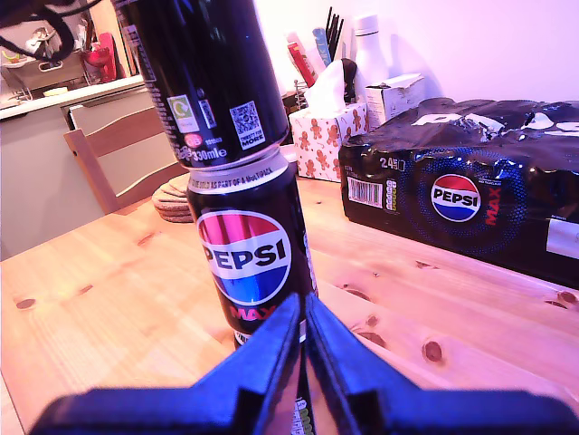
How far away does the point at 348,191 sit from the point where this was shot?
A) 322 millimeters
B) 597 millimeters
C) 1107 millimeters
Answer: B)
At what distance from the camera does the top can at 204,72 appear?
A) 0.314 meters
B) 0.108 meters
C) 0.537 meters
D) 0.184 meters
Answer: D)
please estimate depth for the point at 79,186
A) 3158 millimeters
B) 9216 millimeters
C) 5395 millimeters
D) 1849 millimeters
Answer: D)
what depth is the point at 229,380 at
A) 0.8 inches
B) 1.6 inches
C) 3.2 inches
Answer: C)
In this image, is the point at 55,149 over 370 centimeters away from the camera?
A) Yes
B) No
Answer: B)
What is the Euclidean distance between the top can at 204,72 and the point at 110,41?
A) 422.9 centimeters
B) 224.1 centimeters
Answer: B)
